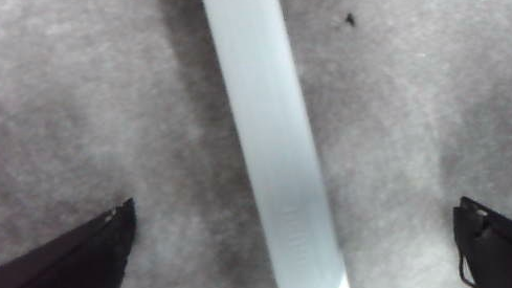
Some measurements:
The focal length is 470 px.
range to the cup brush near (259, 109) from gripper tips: 3.3 centimetres.
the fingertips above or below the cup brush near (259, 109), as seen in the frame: Below.
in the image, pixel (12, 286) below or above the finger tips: Below.
